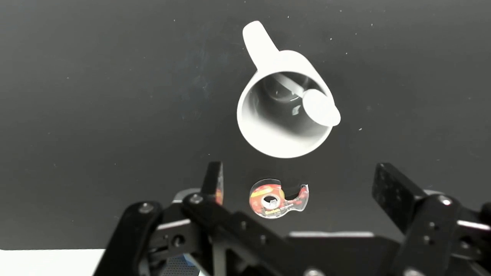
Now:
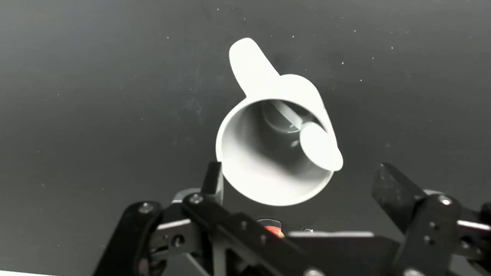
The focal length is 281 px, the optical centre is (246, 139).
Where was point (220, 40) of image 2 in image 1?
[223, 21]
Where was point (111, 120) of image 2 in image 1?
[122, 99]
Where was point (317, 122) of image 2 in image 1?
[318, 88]
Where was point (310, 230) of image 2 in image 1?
[306, 189]
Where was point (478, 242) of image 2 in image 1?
on the gripper
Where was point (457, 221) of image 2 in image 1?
on the gripper
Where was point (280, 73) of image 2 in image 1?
[279, 49]
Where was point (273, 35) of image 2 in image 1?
[271, 16]
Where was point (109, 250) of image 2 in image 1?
on the gripper
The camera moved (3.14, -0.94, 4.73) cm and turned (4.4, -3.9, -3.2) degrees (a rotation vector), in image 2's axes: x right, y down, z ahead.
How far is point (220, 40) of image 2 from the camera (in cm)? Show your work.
In image 1: (223, 21)
Lens distortion: small
Corrected for the turn = (223, 21) rotated by (-4.4, 3.9, 3.2) degrees = (248, 45)
Parallax in x = 248 − 220 = 28 px
Pixels from centre = 248 − 246 = 2 px
Depth = (focal length × move right − pixels from centre × move ahead) / parallax = (281 × 3.14 − 2 × 4.73) / 28 = (882.34 − 9.46) / 28 = 872.88 / 28 = 31.2 cm
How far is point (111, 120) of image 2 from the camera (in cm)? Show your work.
In image 1: (122, 99)
Lens distortion: small
Corrected for the turn = (122, 99) rotated by (-4.4, 3.9, 3.2) degrees = (147, 116)
Parallax in x = 147 − 111 = 36 px
Pixels from centre = 147 − 246 = -99 px
Depth = (focal length × move right − pixels from centre × move ahead) / parallax = (281 × 3.14 − (-99) × 4.73) / 36 = (882.34 − (-468.27)) / 36 = 1350.61 / 36 = 37.5 cm
